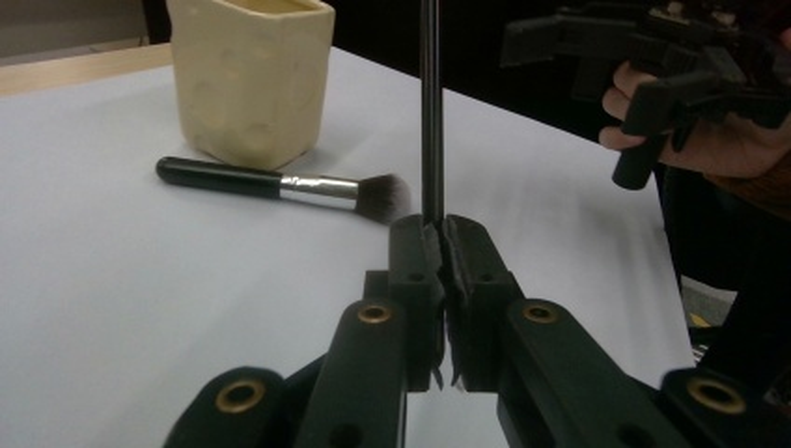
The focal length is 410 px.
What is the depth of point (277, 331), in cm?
19.3
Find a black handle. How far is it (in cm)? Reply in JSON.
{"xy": [191, 172], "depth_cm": 25.5}
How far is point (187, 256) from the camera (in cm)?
21.6
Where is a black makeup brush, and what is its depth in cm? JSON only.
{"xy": [374, 196], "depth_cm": 26.9}
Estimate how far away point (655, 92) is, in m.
0.163
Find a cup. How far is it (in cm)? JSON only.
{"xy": [250, 43], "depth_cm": 23.0}
